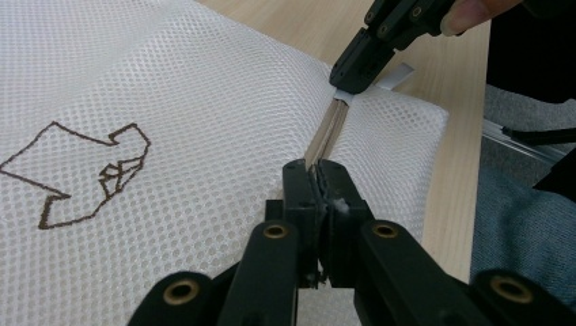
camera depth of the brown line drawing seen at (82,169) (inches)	6.0
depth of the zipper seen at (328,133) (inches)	7.4
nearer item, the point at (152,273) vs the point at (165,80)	point at (152,273)
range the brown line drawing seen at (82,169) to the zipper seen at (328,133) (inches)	5.5
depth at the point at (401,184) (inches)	6.9
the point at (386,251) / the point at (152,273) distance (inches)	4.0
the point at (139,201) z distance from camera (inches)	5.8
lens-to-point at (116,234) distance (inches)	5.4
